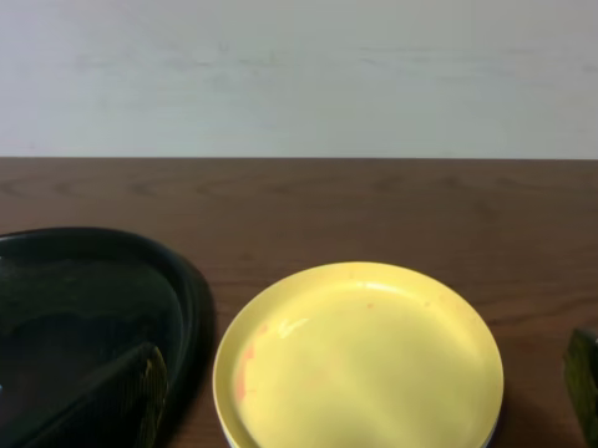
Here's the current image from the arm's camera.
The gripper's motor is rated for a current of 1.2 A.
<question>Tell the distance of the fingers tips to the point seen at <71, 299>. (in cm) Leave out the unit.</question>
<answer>35.9</answer>
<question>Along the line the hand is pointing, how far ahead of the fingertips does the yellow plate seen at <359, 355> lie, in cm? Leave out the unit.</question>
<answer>15.1</answer>
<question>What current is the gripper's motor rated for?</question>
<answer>The gripper's motor is rated for 1.2 A.</answer>
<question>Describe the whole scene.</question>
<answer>A pale yellow plate sits on a brown wood-look surface, with a dark round dish to its left, partly out of view. Behind the surface is a plain, pale wall-like area. Dark gripper fingers show at the lower left and right edges.</answer>
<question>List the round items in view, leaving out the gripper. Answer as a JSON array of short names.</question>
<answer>["yellow plate", "dark round dish"]</answer>
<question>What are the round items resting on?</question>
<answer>On a brown wood-look surface.</answer>
